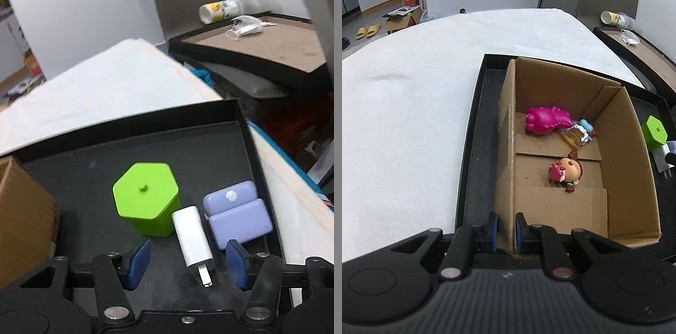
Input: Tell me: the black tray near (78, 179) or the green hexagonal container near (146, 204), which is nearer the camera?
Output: the green hexagonal container
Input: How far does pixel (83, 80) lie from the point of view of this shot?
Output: 487 mm
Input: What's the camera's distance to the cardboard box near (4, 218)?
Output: 161 mm
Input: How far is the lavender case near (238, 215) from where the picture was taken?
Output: 167 mm
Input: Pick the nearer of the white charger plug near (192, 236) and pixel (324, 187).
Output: the white charger plug near (192, 236)
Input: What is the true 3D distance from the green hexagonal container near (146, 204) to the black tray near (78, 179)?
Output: 139 mm
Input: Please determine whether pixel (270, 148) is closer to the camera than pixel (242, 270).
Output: no
